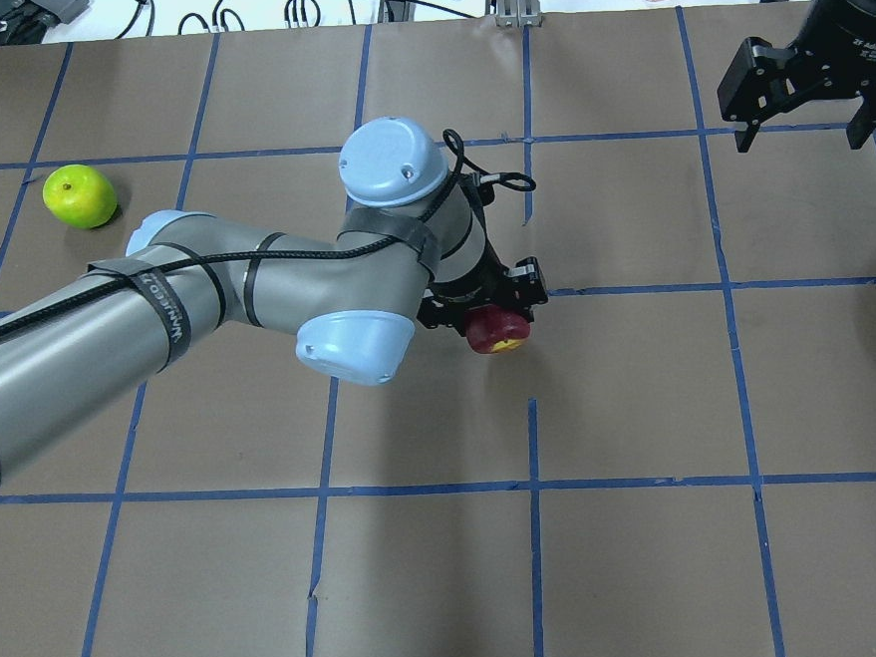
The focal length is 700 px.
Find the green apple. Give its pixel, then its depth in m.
(78, 195), 0.906 m
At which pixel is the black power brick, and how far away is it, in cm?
(398, 1), 117.8 cm
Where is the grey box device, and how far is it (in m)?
(24, 11), 1.229 m
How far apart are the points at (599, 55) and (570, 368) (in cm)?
49.5
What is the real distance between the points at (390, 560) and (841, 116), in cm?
82.4
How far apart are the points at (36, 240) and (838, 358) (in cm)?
106.1
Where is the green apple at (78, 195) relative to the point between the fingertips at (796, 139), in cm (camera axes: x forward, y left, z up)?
33.7, 79.9, 0.6
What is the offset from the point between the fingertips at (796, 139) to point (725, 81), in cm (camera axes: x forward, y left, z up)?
-6.2, 7.7, 2.7
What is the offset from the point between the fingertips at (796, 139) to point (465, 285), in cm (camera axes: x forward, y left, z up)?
7.4, 27.6, -11.8
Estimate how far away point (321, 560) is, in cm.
76.4
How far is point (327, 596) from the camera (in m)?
0.75
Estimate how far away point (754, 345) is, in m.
0.84
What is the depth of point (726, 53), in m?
1.03
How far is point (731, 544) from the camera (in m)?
0.75
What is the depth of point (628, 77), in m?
1.02
